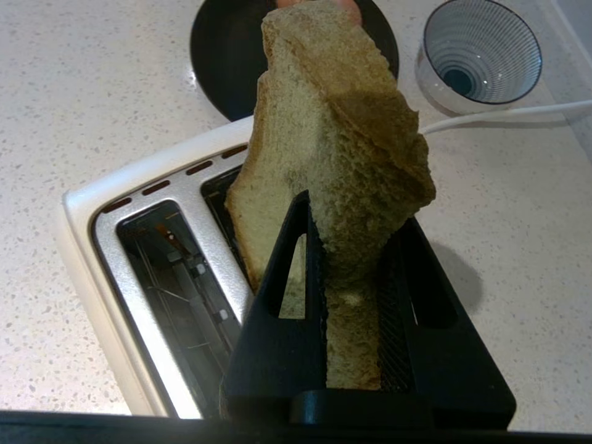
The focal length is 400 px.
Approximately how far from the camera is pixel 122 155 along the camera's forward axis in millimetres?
340

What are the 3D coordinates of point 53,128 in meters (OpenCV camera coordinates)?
(-0.205, -0.079, 0.341)

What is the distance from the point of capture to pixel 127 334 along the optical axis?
15.7 cm

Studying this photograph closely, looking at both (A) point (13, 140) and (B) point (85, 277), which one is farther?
(A) point (13, 140)

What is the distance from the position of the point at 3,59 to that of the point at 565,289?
56.1cm

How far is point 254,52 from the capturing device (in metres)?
0.372

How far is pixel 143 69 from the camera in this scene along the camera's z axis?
0.362 meters

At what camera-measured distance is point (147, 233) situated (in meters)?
0.172

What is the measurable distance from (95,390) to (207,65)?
281 mm

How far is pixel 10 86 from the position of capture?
1.139 feet

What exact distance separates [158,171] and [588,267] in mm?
417

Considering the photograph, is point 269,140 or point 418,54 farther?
point 418,54

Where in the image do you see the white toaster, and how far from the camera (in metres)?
[98,246], 0.167 metres

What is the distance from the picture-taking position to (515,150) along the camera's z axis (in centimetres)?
41.2

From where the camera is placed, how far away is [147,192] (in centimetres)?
17.5

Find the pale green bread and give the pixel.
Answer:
[332,153]

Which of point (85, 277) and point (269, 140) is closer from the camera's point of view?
point (269, 140)

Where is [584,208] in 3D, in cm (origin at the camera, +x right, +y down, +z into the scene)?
(30.0, -1.5, 40.1)

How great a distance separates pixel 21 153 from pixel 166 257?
0.247m
